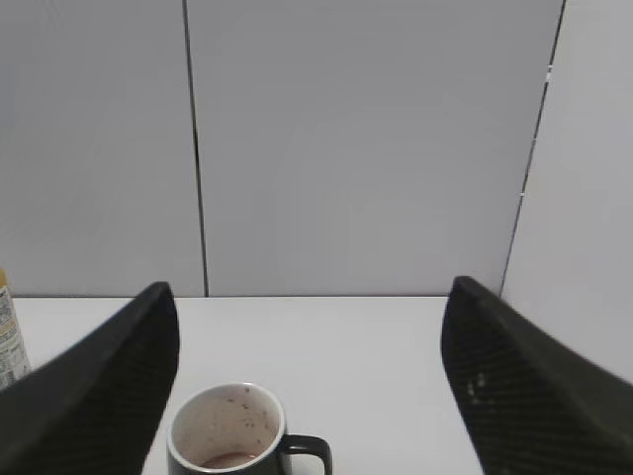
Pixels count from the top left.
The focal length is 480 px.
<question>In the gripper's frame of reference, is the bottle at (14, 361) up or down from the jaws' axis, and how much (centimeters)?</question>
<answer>23.2 cm down</answer>
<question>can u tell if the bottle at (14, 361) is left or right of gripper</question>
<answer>Left</answer>
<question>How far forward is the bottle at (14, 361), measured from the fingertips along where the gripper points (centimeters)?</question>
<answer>26.4 cm</answer>
